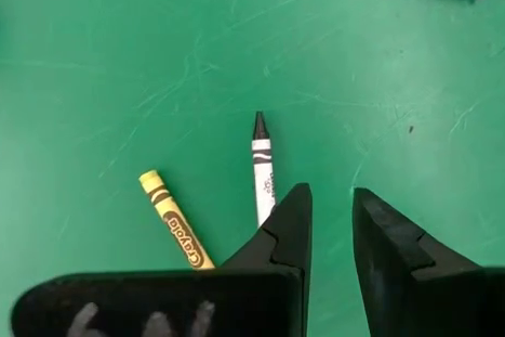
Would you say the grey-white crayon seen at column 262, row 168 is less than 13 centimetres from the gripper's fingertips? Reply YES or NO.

YES

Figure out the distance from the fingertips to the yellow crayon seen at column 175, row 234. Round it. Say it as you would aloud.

Nine centimetres

